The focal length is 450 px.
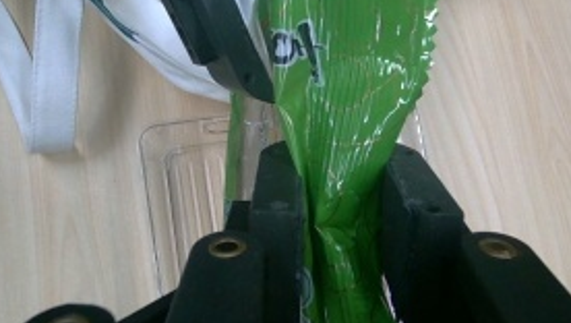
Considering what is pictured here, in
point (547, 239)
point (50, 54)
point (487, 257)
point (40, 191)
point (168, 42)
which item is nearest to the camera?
point (487, 257)

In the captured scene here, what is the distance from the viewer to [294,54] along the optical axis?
8.1cm

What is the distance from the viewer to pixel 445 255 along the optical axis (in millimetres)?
74

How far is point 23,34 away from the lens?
31.3cm

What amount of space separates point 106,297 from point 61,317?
26.2 centimetres

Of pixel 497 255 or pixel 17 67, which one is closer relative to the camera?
pixel 497 255

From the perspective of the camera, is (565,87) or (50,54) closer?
(50,54)

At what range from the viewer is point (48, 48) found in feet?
0.82

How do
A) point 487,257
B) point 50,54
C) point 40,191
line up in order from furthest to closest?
point 40,191 → point 50,54 → point 487,257

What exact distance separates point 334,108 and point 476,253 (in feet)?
0.11

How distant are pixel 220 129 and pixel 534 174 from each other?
0.24m

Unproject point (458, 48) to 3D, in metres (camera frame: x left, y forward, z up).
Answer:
(-0.138, 0.351, 0.090)

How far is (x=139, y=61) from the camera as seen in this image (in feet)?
1.05

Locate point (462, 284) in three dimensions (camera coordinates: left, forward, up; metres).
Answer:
(-0.027, 0.068, -0.019)

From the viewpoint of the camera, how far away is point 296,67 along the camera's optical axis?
8.2 centimetres

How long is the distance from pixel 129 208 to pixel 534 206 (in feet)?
0.98

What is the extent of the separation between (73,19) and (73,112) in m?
0.05

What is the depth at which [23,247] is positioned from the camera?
0.30 m

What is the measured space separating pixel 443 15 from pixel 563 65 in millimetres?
110

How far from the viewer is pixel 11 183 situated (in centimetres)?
30.0

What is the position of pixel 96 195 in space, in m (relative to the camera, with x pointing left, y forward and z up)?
(0.127, 0.305, -0.023)

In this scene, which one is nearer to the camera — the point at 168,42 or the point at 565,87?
the point at 168,42

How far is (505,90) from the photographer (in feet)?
1.15
